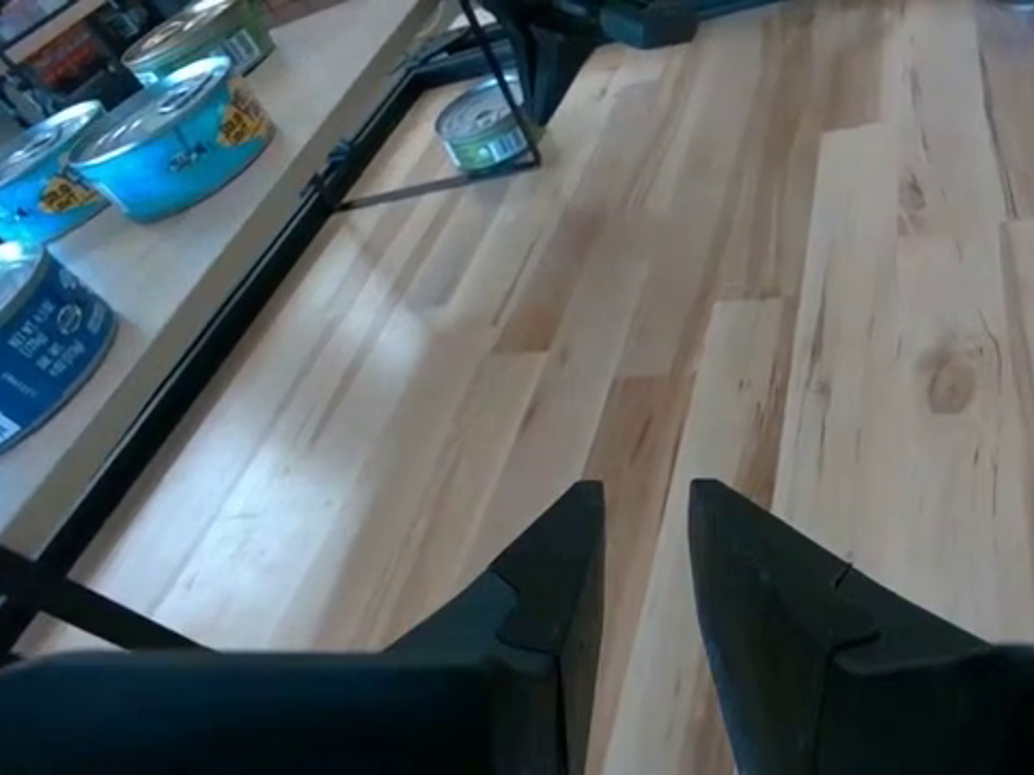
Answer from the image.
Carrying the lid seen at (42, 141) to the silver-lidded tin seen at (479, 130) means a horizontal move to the right in the frame.
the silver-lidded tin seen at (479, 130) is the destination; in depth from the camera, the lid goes farther
